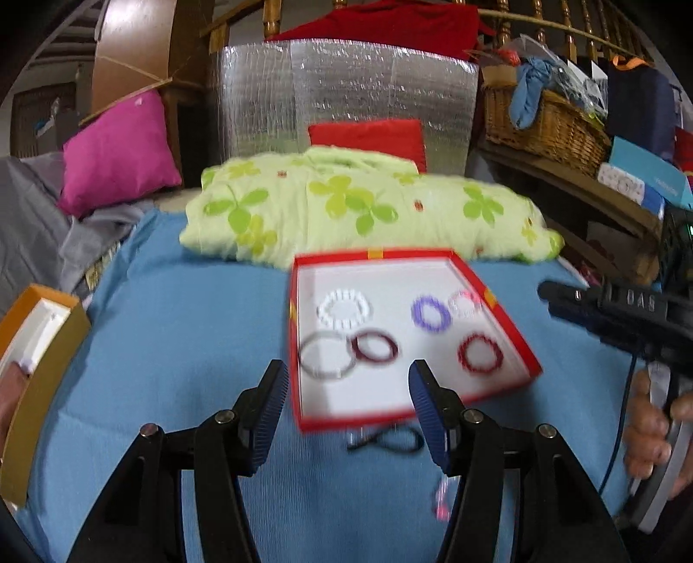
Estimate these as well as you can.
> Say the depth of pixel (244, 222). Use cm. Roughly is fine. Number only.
38
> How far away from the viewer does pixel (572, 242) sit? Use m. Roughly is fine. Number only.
0.67
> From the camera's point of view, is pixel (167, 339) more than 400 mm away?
No.
